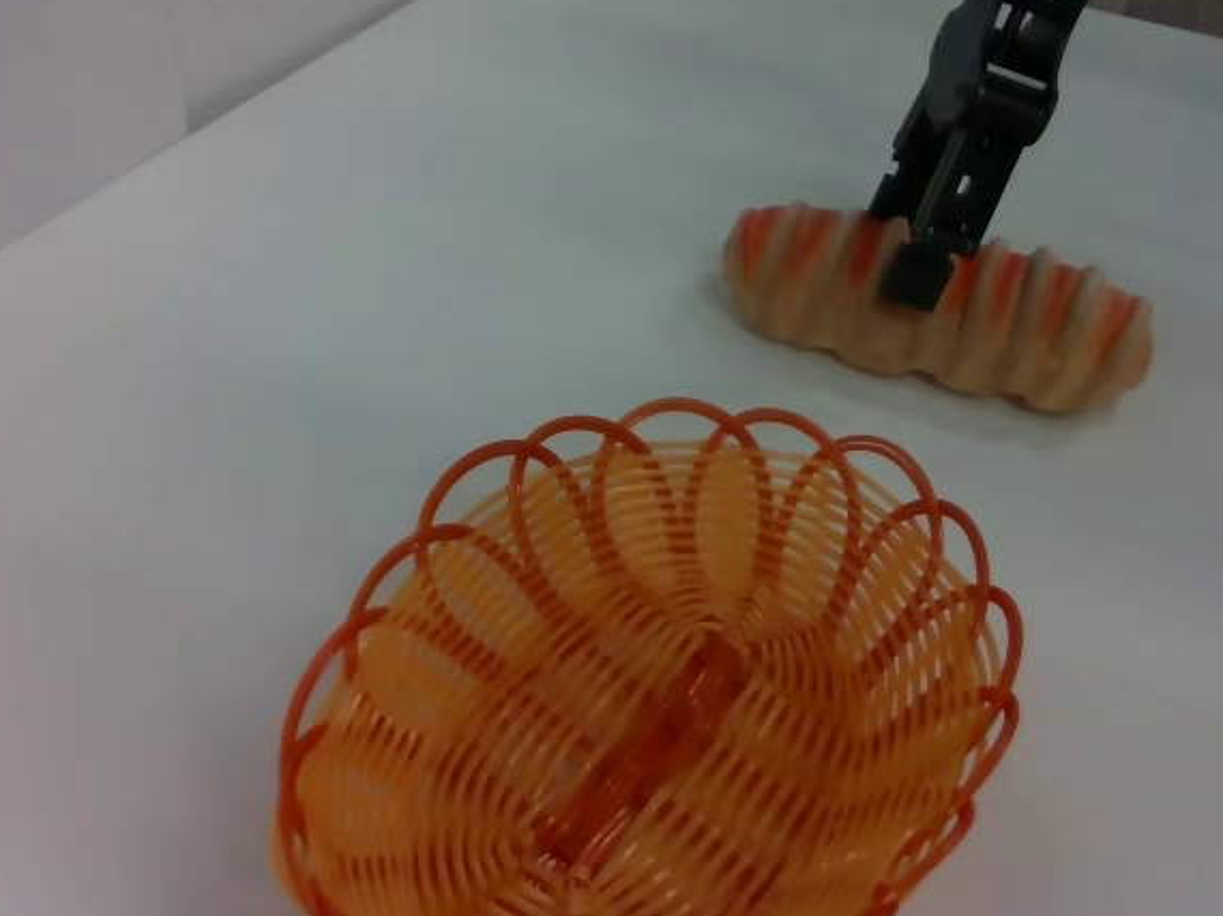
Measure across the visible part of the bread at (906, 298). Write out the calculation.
True span ≈ 13.6 cm
Opposite edges: (725, 257), (1151, 354)
Span in pixels = √((1151 − 725)² + (354 − 257)²) = 437 px
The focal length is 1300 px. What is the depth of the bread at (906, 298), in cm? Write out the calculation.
Depth = focal length × true span / span in pixels = 1300 × 13.6 / 437 = 40.5 cm
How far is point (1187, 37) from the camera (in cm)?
69.3
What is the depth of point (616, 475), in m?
0.329
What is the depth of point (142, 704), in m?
0.310
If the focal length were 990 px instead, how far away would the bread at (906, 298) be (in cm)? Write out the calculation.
Depth = focal length × true span / span in pixels = 990 × 13.6 / 437 = 30.8 cm
